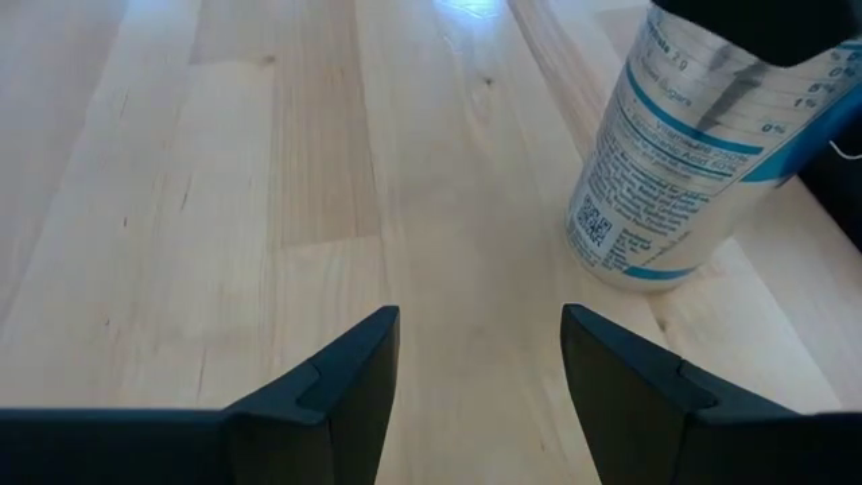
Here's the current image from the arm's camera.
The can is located 7.5 cm from the end effector's fingertips.
